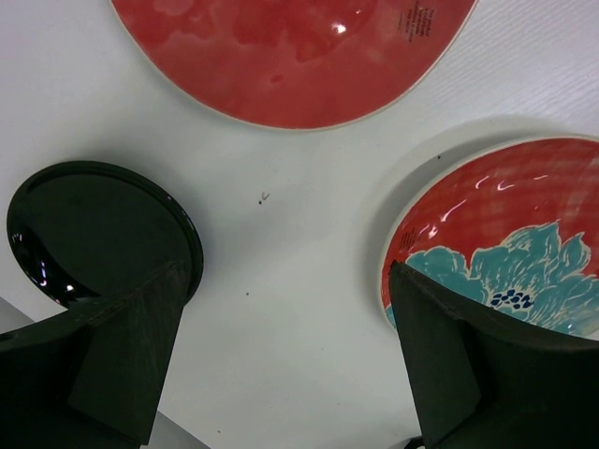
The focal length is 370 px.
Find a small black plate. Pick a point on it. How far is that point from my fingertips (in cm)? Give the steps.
Where the fingertips would meet: pixel (286, 270), depth: about 14.9 cm
Small black plate: pixel (92, 226), depth: about 28.3 cm
Forward = object depth - fingertip depth = 28.3 - 14.9 = 13.4 cm
Right of the fingertips: about -15.7 cm
Down from the fingertips: about -1.7 cm
Total distance = sqrt(forward^2 + right^2 + down^2) = sqrt(13.4^2 + (-15.7)^2 + (-1.7)^2) = 20.7 cm
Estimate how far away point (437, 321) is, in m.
0.096
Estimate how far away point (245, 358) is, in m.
0.367
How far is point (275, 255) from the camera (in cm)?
31.0
